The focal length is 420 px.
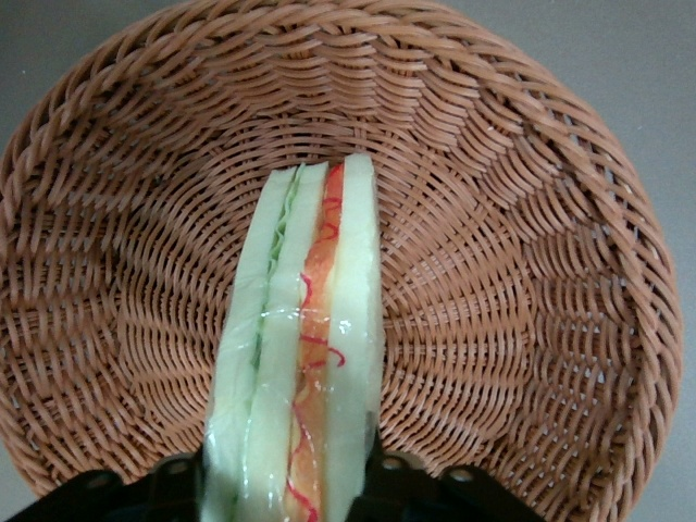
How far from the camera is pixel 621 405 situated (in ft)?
0.535

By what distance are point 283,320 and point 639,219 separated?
0.126m

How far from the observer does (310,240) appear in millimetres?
151

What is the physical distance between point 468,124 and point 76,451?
0.238 meters

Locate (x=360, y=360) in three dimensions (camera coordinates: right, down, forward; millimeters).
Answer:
(3, 28, 127)

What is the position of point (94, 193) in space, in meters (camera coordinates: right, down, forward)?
(-0.115, -0.033, 0.187)

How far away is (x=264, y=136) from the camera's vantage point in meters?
0.193

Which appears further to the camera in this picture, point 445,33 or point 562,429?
point 562,429

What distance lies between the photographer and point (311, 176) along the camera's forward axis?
173mm

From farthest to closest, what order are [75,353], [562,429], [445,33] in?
[75,353] → [562,429] → [445,33]

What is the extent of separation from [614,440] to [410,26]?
0.564 ft

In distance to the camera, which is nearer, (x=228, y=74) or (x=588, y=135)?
(x=588, y=135)

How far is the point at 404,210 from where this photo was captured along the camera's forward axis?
0.623 ft

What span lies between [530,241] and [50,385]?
236mm

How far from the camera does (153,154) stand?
0.191 m

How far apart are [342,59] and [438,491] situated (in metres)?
0.144

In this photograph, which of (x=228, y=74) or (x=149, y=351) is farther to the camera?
(x=149, y=351)

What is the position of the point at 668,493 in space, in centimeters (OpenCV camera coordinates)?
(17.2, 12.3, 22.9)

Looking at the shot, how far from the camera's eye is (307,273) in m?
0.142

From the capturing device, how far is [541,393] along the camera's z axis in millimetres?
201

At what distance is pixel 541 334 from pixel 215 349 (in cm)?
16.0

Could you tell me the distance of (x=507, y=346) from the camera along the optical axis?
200mm

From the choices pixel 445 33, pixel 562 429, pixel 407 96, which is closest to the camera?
pixel 445 33
